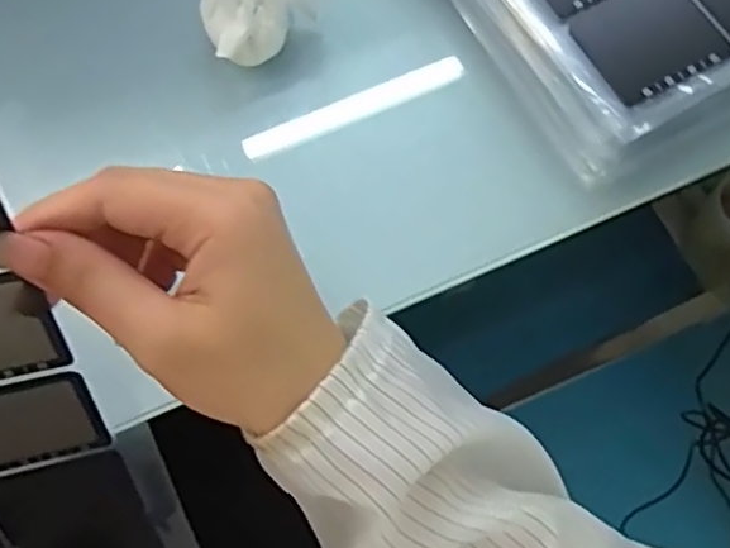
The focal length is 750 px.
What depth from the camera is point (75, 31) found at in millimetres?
526

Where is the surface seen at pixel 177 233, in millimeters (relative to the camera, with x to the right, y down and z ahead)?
(-57, -14, 238)

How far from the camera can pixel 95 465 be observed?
333 millimetres

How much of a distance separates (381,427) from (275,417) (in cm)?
3.5

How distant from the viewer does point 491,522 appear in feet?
0.89

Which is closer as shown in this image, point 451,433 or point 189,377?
point 189,377

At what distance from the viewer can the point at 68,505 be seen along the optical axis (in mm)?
345

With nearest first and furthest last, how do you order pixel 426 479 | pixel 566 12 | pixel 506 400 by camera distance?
1. pixel 426 479
2. pixel 566 12
3. pixel 506 400

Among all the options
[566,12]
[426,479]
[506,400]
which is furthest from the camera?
[506,400]

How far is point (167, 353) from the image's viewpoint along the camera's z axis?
236mm

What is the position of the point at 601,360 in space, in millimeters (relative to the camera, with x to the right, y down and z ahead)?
(301, 106, 947)

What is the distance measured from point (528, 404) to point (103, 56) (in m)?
0.65

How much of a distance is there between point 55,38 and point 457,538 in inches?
17.18

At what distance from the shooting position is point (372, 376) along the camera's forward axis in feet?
0.85

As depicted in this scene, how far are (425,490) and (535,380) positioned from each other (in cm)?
73.1

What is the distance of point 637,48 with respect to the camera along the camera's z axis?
32.6 centimetres

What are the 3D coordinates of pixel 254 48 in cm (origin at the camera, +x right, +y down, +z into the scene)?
(-5.5, -11.5, 37.4)

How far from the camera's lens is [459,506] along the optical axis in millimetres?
267

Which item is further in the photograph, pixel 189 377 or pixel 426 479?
pixel 426 479

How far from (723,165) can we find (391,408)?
0.20 metres

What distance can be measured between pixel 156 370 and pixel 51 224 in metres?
0.06

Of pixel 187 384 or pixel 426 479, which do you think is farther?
pixel 426 479

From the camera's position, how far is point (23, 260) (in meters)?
0.24
